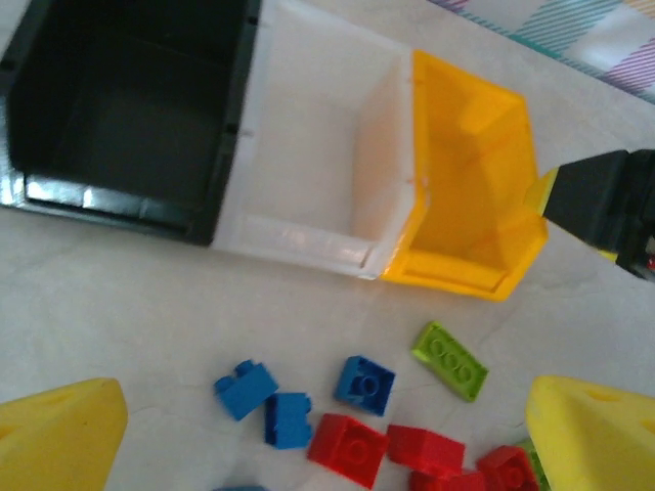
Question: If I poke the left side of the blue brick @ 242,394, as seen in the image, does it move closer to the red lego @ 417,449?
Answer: yes

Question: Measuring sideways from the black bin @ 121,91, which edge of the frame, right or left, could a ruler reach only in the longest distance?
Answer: right

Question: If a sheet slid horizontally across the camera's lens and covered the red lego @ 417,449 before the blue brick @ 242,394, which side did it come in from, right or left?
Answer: right

